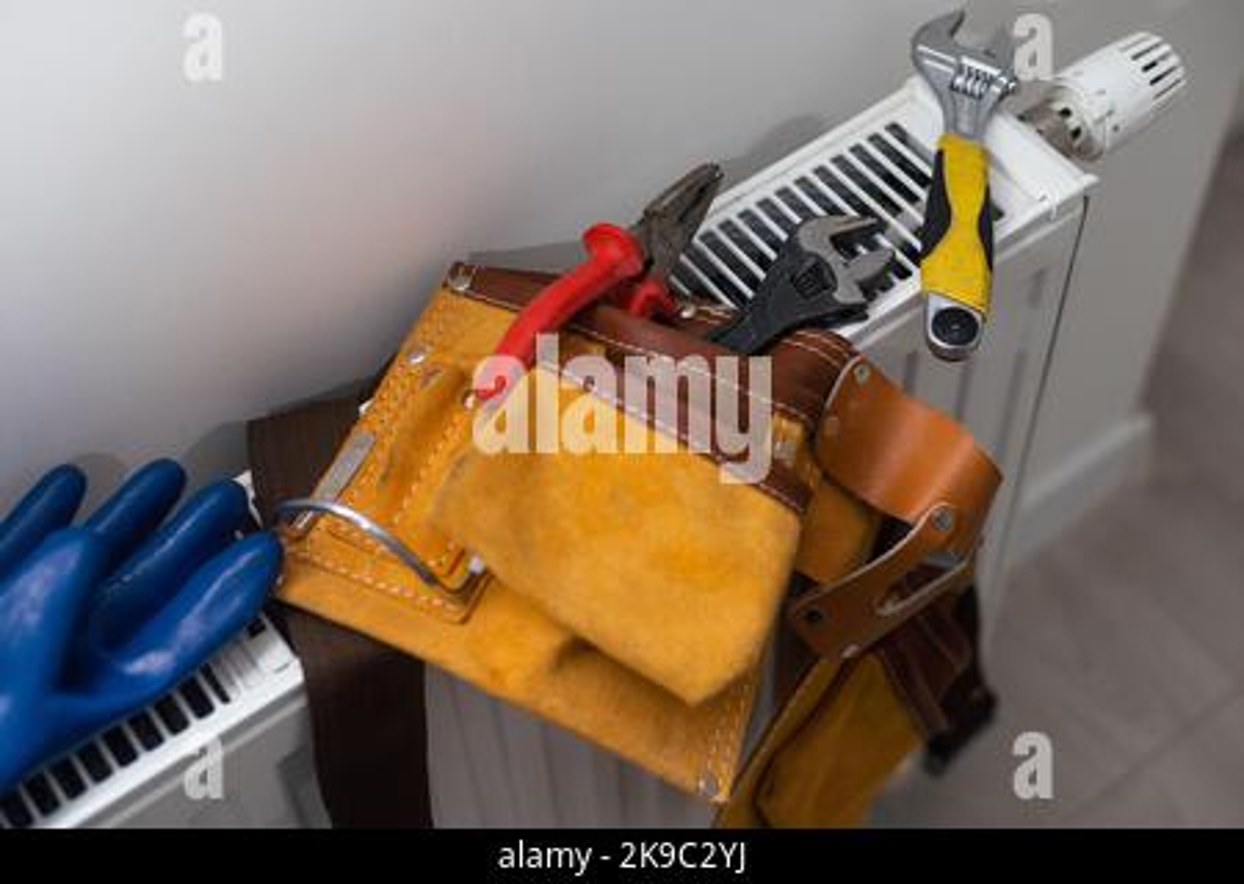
Estimate the camera's range to the brown leather strap at column 346, row 661. Give it in centimeters.
about 102.4 cm
Estimate the camera's range to the adjustable wrench at column 960, row 183. Give it in centimeters.
about 111.4 cm
Estimate the camera's range to the pliers with red handle. Give it in centimeters.
about 104.9 cm
Estimate the camera's range to the leather tool pouch. Give it in centimeters.
about 99.0 cm
Estimate the camera's range to pixel column 537, row 366. Give it in centimeters.
about 100.5 cm
Estimate the camera's range to pixel column 214, row 675. Give it in centimeters.
about 103.2 cm
